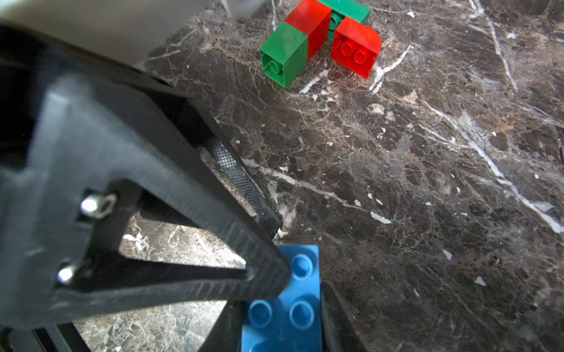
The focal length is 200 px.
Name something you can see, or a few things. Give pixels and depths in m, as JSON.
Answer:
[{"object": "green brick", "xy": [284, 57], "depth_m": 0.187}, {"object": "red brick", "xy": [356, 50], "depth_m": 0.193}]

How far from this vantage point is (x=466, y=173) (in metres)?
0.179

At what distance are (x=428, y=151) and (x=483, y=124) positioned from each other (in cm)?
5.9

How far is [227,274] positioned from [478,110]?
10.32 inches

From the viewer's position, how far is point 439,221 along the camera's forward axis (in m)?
0.172

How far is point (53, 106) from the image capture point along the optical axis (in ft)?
0.123

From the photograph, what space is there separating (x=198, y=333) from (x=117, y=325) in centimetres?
7.6

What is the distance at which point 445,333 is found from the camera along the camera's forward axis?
0.153 metres

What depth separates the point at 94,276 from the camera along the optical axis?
0.062 m

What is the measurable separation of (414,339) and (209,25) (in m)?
0.366

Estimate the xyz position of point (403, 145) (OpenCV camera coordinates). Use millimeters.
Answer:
(120, -31, 190)

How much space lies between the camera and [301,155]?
0.645ft

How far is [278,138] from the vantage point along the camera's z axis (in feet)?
0.667

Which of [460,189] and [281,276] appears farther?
[460,189]

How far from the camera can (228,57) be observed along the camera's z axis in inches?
9.18

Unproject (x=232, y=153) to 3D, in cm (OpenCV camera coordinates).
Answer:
(-2.4, -1.3, 10.3)

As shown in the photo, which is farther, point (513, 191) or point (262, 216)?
point (513, 191)

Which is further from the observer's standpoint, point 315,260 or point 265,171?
point 265,171
